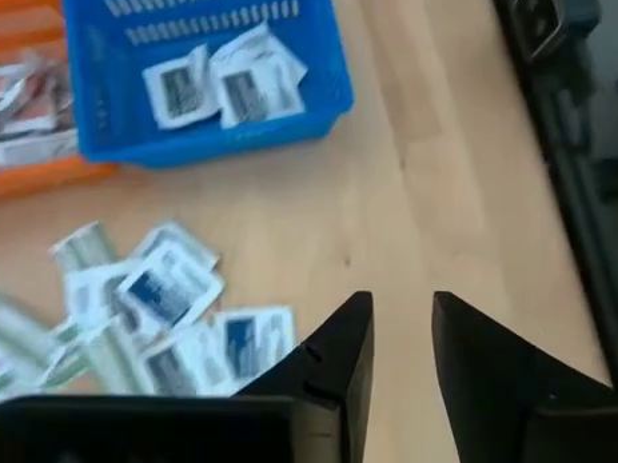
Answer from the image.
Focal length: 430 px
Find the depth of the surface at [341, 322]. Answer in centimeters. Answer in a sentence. The surface at [341, 322] lies at roughly 8.6 cm from the camera.
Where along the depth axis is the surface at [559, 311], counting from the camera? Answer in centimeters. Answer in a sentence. The depth of the surface at [559, 311] is 26.6 cm.
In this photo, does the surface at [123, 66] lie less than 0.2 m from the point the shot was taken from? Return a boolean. false
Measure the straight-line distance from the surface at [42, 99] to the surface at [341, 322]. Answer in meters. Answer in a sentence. The direct distance between the surface at [42, 99] and the surface at [341, 322] works out to 0.288 m.
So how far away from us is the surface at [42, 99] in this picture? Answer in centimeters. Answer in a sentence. From the viewpoint of this photo, the surface at [42, 99] is 29.0 cm away.
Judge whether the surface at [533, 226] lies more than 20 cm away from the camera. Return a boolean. true
